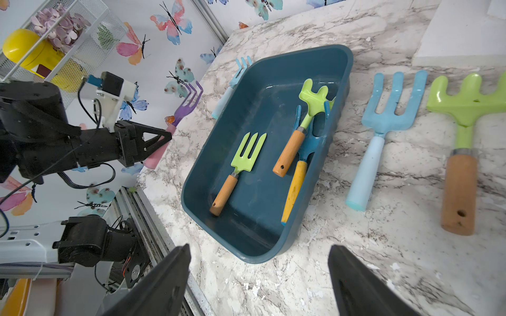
<question>Were the photo reflected across its vertical midline, where would the light blue plastic fork located at (385, 122) end up, left or right?</question>
<answer>left</answer>
<question>Starting from the middle of the photo, should the arm slide right or left to touch the light blue plastic fork located at (385, 122)?</question>
<answer>right</answer>
